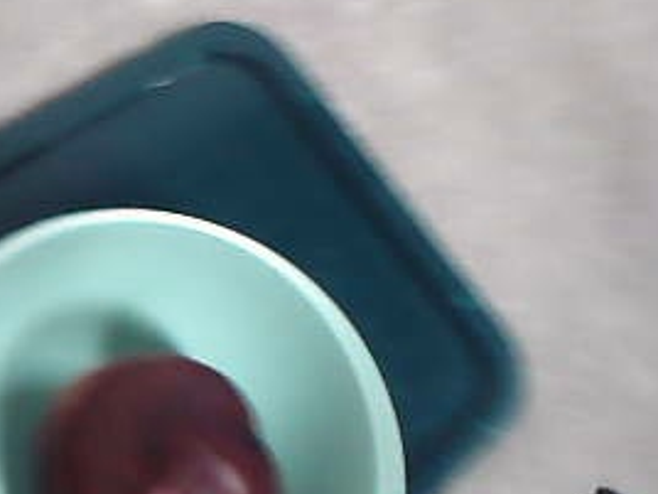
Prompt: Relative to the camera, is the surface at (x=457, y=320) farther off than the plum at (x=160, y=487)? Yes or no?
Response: yes

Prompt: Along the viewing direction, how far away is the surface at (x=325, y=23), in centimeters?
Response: 39.5 cm

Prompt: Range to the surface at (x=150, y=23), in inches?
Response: 14.4 in

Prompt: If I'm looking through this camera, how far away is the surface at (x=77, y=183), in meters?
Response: 0.332 m

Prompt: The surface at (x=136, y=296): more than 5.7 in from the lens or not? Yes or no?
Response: yes

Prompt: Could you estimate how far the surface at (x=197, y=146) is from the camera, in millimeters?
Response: 353 mm

